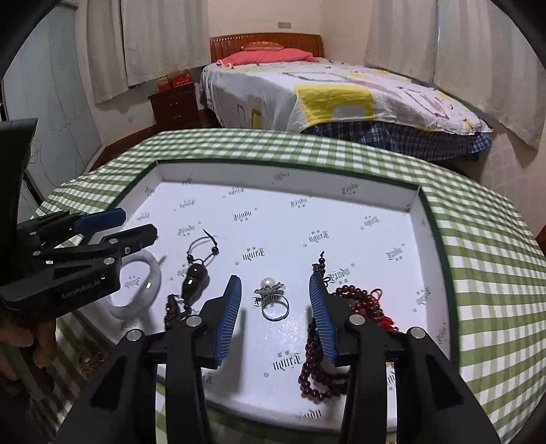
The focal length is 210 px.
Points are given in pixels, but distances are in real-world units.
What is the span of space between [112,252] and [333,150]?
0.340 meters

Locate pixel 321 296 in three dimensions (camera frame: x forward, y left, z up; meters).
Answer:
(0.097, -0.022, -0.034)

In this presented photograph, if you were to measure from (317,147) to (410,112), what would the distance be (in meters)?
0.419

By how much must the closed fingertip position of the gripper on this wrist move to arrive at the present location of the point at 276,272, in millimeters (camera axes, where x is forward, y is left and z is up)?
(31, 1, 2)

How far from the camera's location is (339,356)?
62 mm

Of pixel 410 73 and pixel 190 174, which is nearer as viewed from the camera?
pixel 190 174

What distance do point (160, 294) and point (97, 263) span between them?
0.074 m

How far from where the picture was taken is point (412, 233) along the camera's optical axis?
17.9 centimetres

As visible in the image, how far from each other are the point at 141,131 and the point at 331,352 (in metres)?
2.669

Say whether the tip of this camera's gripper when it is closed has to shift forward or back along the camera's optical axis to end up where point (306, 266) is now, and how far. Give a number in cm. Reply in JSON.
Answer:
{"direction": "forward", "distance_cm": 3.4}

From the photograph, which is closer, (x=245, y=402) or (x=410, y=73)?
(x=245, y=402)

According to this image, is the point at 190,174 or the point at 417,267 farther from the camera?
the point at 190,174

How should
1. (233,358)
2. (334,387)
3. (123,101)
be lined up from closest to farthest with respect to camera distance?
1. (334,387)
2. (233,358)
3. (123,101)

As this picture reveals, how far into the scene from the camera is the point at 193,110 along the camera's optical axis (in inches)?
66.77

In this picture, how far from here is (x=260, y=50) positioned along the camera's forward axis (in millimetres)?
1464

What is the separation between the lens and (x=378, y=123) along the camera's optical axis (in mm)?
445

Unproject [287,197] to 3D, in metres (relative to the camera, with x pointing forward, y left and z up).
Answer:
(0.221, -0.012, 0.033)

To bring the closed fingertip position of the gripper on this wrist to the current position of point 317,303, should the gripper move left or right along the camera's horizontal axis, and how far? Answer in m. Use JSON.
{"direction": "right", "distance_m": 0.020}

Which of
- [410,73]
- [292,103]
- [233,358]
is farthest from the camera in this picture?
[410,73]

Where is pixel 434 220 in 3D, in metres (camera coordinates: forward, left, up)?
(0.146, -0.139, 0.007)

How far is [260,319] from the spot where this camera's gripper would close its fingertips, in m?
0.030

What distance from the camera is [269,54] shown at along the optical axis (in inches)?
56.93

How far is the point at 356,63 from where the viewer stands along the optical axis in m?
1.556

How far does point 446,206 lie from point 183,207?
33.8cm

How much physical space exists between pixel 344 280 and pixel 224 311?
101 mm

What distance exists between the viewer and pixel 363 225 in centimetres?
18.9

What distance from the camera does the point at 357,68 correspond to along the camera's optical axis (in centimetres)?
113.9
